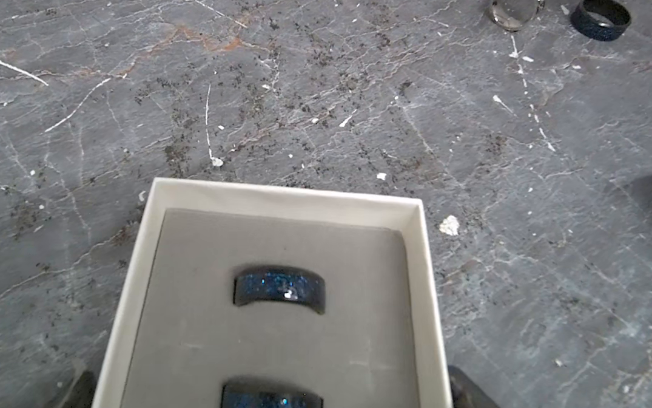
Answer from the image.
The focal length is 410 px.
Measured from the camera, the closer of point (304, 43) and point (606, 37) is point (304, 43).
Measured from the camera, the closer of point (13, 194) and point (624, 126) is point (13, 194).
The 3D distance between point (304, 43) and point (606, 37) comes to 14.7 cm.
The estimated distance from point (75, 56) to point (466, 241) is 17.2 cm.
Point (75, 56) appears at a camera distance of 16.0 cm.
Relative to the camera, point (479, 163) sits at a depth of 16.5 cm.
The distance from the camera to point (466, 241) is 14.7 cm.
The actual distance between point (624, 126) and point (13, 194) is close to 23.8 cm.
